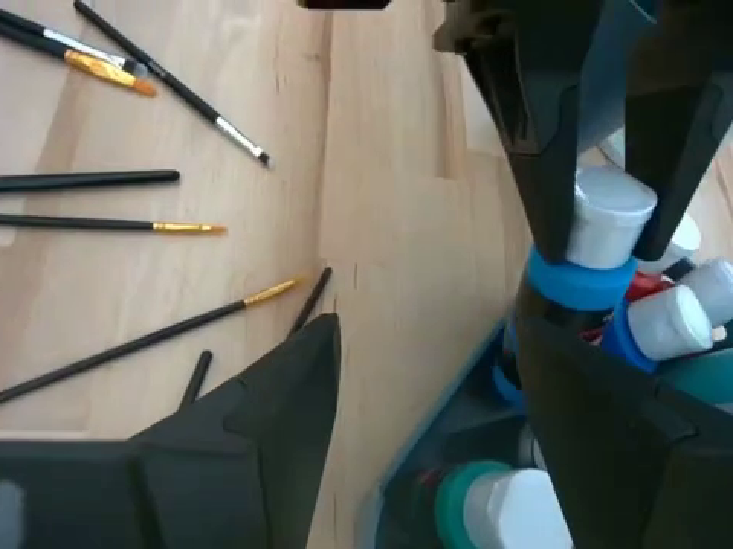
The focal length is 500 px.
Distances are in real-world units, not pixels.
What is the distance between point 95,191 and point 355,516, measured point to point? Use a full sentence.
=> The direct distance between point 95,191 and point 355,516 works out to 7.8 inches.
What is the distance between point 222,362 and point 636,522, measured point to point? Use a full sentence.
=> The direct distance between point 222,362 and point 636,522 works out to 7.8 inches.
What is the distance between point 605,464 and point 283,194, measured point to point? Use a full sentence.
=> The direct distance between point 605,464 and point 283,194 works out to 9.1 inches.
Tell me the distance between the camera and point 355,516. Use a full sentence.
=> In this image, the depth of point 355,516 is roughly 8.7 inches.
